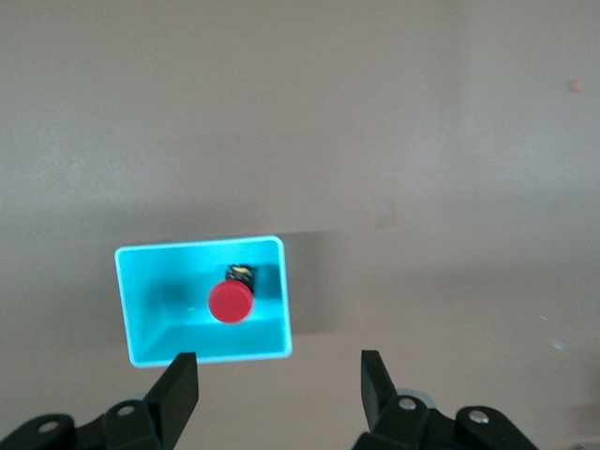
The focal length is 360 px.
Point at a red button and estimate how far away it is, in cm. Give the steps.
Pixel: (230, 300)
Edges: (209, 301), (252, 301)
Apparent size = 252 - 209 = 43 px
Real size ≈ 3.6 cm
Depth = focal length × real size / apparent size = 360 × 3.6 / 43 = 30.1 cm
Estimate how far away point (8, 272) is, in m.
0.38
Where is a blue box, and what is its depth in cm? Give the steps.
Pixel: (167, 280)
Edges: (199, 241), (208, 362)
Apparent size = √((208 - 199)² + (362 - 241)²) = 121 px
Real size ≈ 12.0 cm
Depth = focal length × real size / apparent size = 360 × 12.0 / 121 = 35.7 cm
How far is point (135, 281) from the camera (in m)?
0.33
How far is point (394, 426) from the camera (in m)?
0.10
